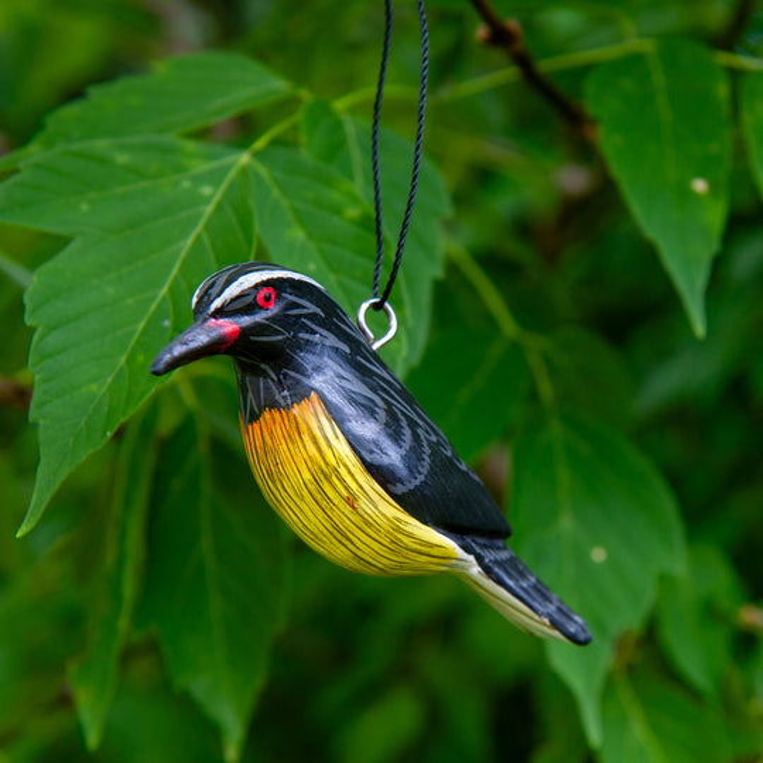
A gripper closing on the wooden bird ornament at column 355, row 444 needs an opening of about 28 millimeters.
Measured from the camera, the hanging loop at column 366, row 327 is 232 millimeters away.
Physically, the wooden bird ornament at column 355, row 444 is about 82 millimeters in length.
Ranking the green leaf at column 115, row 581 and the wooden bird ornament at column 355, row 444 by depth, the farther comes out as the green leaf.
